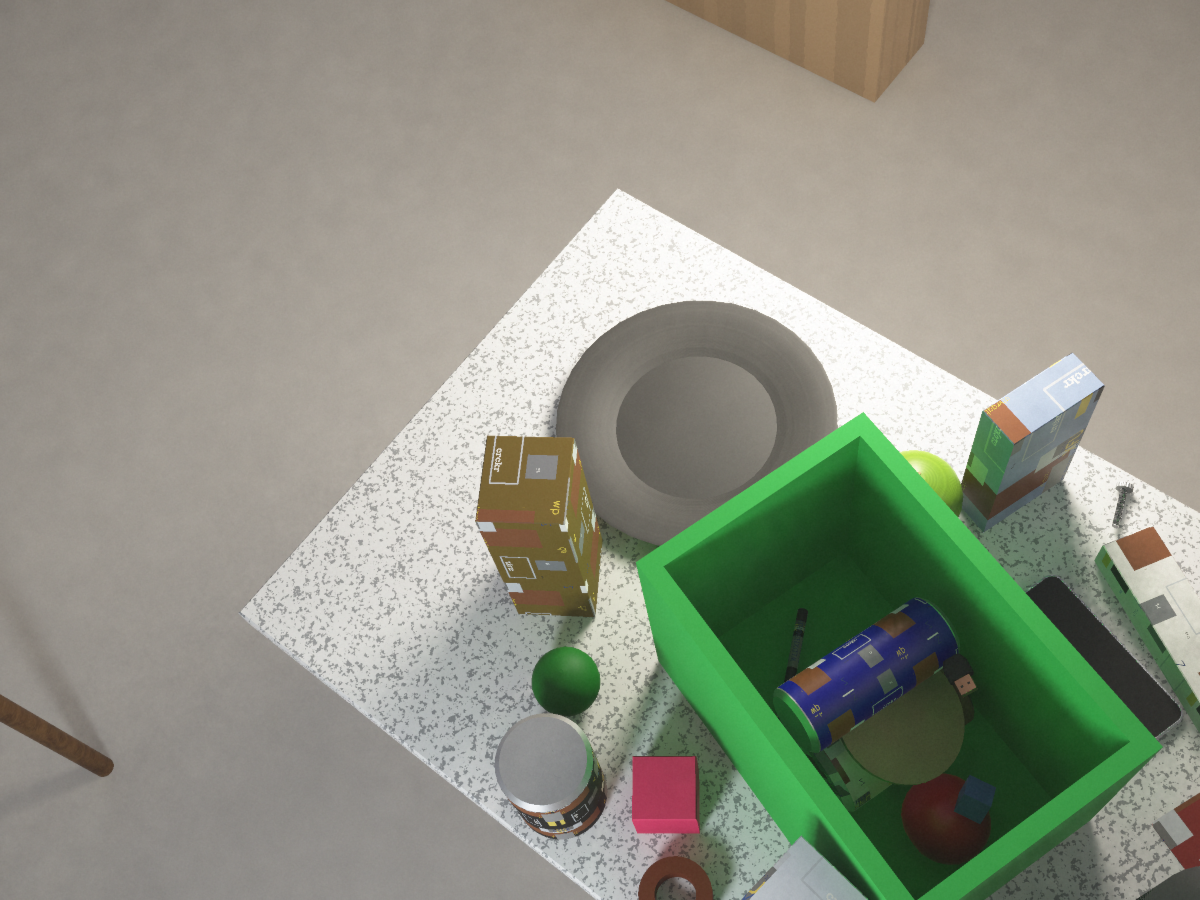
Is the separation between the block seen at <975, 799> and the camera under 400 mm?
=> no
Camera-to-plate seen at <690, 412> range in millimetres? Just the number.
=> 1256
Report the depth value at the bolt seen at <1123, 491>. Answer in millimetres. Just the number.
=> 1169
Give the depth of the ball seen at <565, 681> relative to the camera. Answer in millimetres. Just the number.
=> 1100
Which is closer to the camera if you compare the surface at <840, 554> and the surface at <527, 479>?
=> surface at <527, 479>
Find the distance between the surface at <647, 72> and the camera. Answer in millimetres. Just the number.
=> 2453
Give an estimate of the distance between the ball seen at <565, 681> and the bolt seen at <1123, 491>. Answer in millimetres. Just the number.
=> 501
